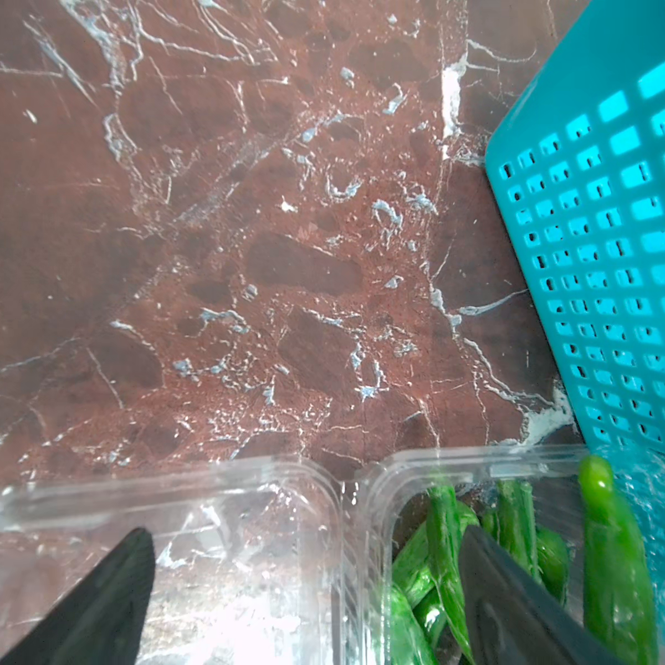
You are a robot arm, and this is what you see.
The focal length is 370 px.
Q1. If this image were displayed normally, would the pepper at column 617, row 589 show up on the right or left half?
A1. right

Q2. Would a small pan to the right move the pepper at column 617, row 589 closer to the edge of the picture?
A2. no

